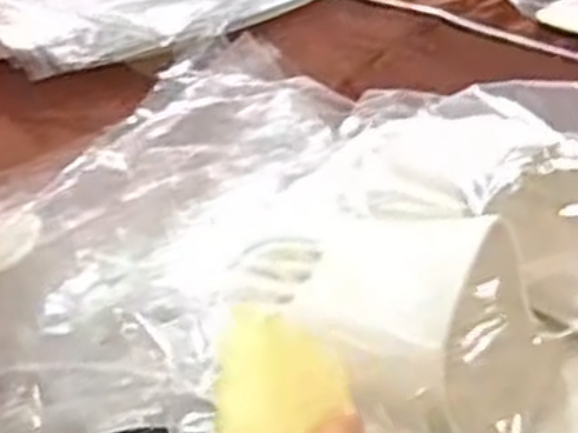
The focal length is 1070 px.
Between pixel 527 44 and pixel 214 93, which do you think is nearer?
pixel 214 93

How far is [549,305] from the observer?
1.668 feet

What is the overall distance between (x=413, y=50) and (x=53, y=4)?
30.3cm

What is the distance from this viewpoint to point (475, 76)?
88.5cm

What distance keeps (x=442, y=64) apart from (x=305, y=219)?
0.34m

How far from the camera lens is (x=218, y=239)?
0.61 meters

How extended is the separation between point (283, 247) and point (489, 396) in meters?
0.14

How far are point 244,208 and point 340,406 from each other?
0.24m

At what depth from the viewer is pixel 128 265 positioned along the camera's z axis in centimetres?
60.1

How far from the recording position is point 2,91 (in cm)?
82.5

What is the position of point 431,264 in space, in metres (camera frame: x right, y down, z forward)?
(0.063, 0.021, 0.476)

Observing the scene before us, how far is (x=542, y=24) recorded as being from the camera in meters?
0.98

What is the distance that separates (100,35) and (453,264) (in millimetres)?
468

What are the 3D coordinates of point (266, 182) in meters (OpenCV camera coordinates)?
(-0.013, -0.020, 0.633)

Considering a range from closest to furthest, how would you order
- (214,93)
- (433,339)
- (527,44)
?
1. (433,339)
2. (214,93)
3. (527,44)

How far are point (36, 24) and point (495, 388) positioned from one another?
20.35 inches

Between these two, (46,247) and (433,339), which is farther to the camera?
(46,247)

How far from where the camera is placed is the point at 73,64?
842mm

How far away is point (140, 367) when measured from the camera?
0.52 metres

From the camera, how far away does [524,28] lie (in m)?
0.98

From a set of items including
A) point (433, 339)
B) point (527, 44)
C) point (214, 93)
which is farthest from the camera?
point (527, 44)

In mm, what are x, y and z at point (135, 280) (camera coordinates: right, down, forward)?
(-84, 35, 597)

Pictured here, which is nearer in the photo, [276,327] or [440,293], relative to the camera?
[276,327]
